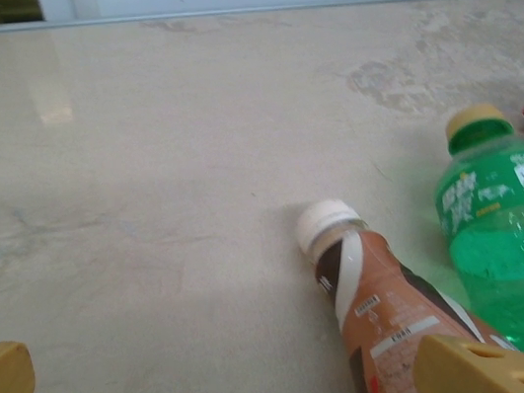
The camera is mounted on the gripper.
Q: In the camera image, which side of the white cap at x=327, y=222, left or right, is the one nearer the gripper?
A: left
Q: When shrinking the frame from the right edge only, which survives the crop longest, the white cap at x=327, y=222 or the green bottle at x=491, y=236?
A: the white cap
Q: Viewing the camera frame through a mirror by mistake, on which side of the gripper would the green bottle at x=491, y=236 seem to be, right or left?
A: left
